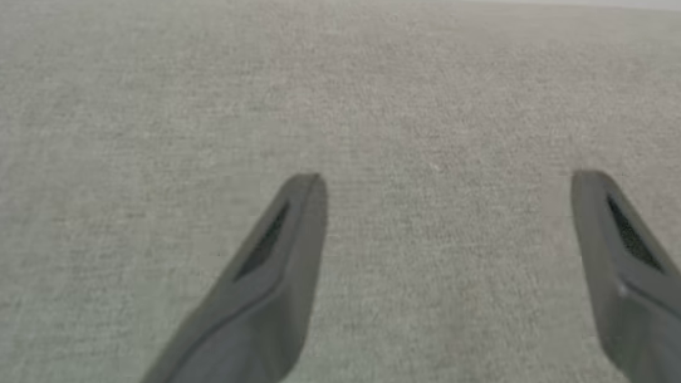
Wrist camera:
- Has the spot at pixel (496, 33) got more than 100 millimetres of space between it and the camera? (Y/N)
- Y
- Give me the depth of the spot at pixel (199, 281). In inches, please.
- Maybe 7.2 inches.
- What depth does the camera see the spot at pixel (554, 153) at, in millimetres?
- Depth: 223 millimetres.
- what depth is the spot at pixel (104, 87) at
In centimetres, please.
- 25.5 centimetres or so.
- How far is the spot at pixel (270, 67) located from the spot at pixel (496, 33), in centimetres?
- Roughly 11.6 centimetres.
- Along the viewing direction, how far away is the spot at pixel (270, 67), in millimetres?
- Maybe 267 millimetres.
